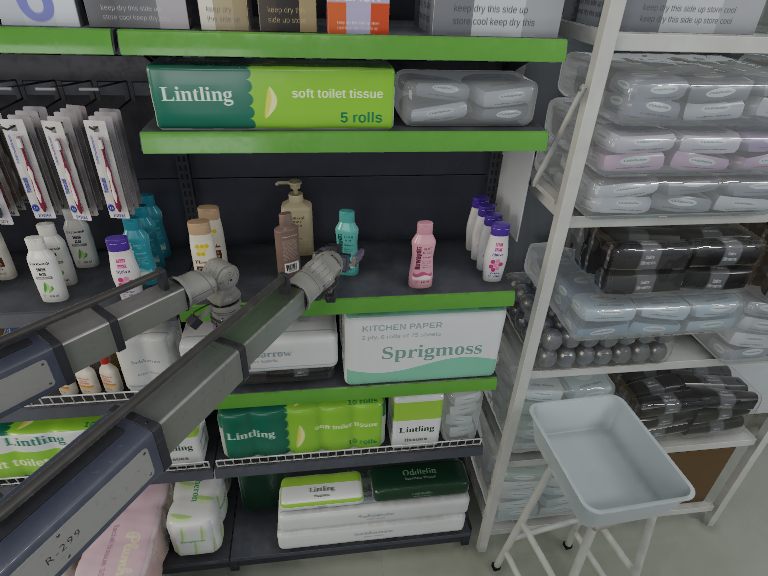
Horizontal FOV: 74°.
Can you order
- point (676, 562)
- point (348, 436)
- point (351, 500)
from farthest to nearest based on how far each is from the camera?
1. point (676, 562)
2. point (351, 500)
3. point (348, 436)

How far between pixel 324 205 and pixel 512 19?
718 mm

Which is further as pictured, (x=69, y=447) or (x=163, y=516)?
(x=163, y=516)

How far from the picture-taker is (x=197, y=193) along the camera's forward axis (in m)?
1.446

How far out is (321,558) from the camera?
1.950 metres

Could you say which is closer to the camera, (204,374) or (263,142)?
(204,374)

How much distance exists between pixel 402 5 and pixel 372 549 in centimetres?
183.8

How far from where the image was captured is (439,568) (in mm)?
1933

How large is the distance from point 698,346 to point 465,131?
111.3 cm

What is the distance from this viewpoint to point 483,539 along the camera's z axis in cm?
194.4

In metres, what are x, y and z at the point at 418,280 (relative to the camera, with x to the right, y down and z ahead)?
(0.092, -0.020, 1.357)

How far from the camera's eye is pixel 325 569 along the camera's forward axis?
1.915m

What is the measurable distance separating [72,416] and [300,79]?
1.102 metres

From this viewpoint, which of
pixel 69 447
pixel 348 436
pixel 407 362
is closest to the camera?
pixel 69 447

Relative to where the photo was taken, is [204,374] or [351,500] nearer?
[204,374]

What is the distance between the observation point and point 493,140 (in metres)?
1.131

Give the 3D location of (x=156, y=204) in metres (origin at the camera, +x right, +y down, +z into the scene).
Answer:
(-0.648, -0.238, 1.447)

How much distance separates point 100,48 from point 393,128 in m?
0.581

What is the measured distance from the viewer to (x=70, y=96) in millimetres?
1269

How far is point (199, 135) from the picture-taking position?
3.431 feet

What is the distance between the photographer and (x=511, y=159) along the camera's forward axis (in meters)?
1.426

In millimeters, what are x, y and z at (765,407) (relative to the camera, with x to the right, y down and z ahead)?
(1906, 597, 2538)

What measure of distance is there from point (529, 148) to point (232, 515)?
1690 mm
